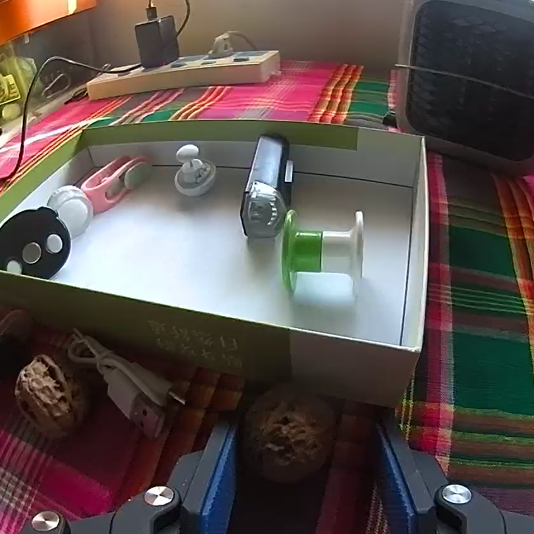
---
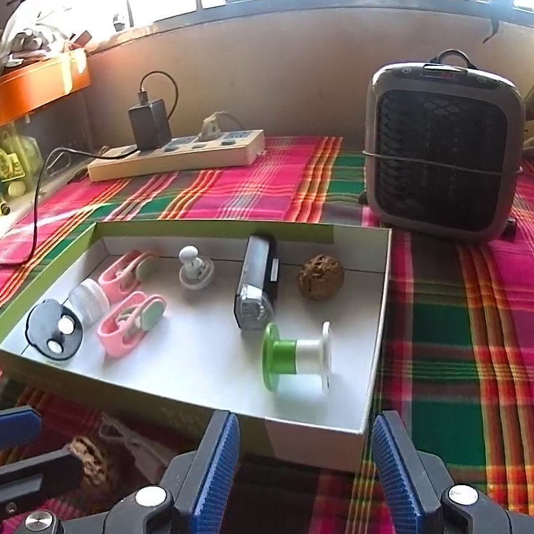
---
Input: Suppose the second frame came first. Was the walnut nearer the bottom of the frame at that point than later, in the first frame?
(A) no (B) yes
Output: (A) no
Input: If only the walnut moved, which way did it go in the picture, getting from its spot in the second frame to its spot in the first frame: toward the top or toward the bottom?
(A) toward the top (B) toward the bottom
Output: (B) toward the bottom
